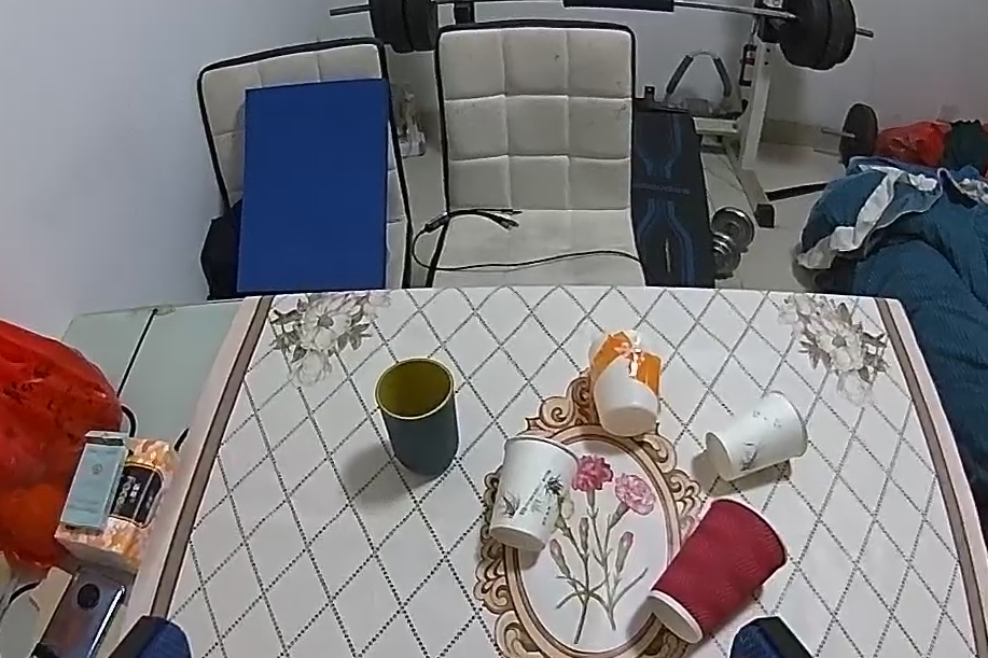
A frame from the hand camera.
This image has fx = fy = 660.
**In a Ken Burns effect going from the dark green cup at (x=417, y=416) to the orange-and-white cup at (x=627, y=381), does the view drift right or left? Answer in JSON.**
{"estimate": "right"}

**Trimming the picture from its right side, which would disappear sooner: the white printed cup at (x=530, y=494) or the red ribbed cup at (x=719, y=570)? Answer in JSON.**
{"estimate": "the red ribbed cup"}

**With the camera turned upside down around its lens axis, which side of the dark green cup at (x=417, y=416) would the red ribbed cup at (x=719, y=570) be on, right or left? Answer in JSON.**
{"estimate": "left"}

